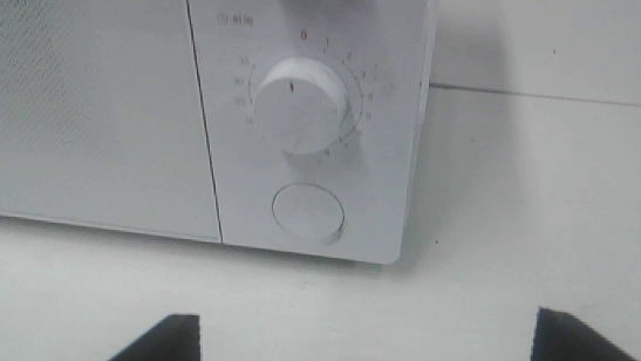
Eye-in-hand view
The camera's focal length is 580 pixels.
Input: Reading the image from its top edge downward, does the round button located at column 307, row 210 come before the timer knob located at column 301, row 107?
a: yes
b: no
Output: b
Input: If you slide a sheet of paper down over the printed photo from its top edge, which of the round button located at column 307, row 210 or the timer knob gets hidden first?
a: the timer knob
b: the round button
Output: a
